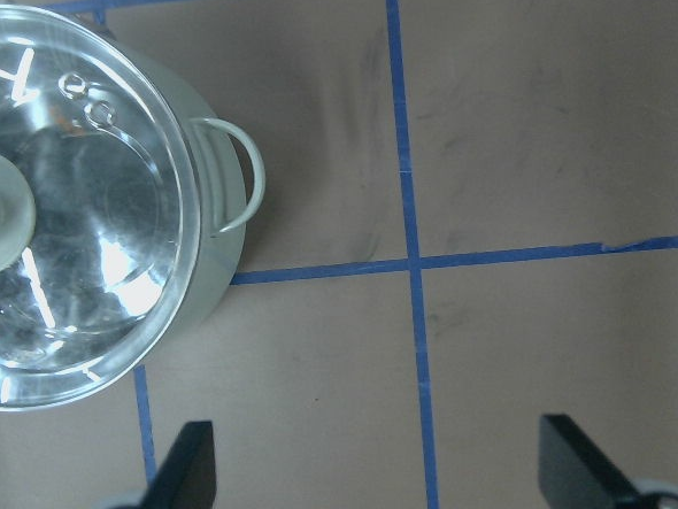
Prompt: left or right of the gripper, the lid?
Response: left

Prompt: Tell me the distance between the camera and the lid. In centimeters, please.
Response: 35

